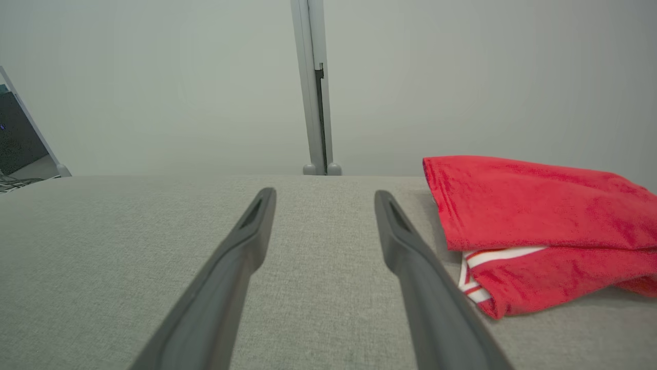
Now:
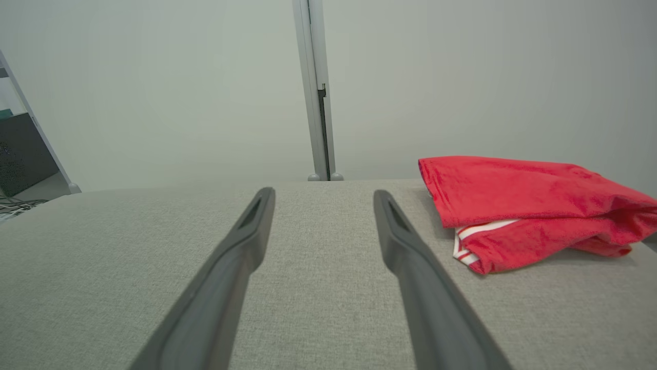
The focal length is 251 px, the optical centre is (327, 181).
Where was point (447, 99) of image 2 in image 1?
[461, 85]
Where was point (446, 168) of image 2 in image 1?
[456, 171]
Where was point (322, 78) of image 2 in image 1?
[319, 57]
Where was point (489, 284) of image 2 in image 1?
[502, 332]
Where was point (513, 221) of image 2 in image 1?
[538, 248]
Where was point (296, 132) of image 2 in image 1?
[291, 117]
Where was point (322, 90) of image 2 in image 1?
[320, 71]
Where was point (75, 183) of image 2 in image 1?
[63, 164]
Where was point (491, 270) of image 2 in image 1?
[506, 313]
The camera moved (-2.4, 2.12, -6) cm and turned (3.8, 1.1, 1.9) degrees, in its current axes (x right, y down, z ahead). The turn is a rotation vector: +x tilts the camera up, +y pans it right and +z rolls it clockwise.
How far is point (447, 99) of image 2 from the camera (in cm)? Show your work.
Same point in image 1: (461, 85)
Lens distortion: small
Corrected for the turn = (461, 85) rotated by (-3.8, -1.1, -1.9) degrees = (449, 100)
Disparity in x = 449 - 447 = 2 px, too small to triangulate
Depth by eye ≈ 64.6 cm
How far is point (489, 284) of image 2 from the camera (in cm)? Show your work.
Same point in image 1: (502, 332)
Lens distortion: too large to triangulate
Depth by eye ≈ 23.3 cm
